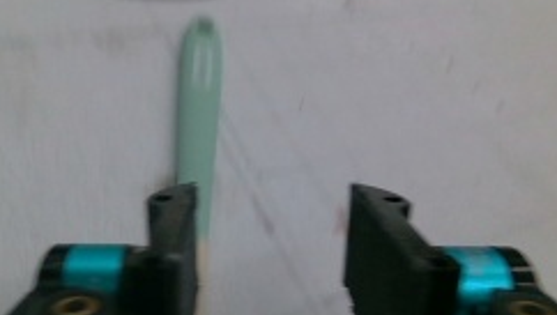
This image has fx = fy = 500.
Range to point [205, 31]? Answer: 21.6 centimetres
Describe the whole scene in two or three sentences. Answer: A slim, pale green handle with a slot near its rounded end lies on a light, slightly marked surface. Two black gripper fingers with shiny teal parts reach in from the bottom of the picture. The image is rather blurry.
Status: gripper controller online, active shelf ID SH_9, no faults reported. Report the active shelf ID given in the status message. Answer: The shelf ID is SH_9.
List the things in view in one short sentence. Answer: There is a green utensil-like handle, a pair of black gripper fingers with teal parts, and a pale surface.
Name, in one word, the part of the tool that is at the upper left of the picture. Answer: Handle
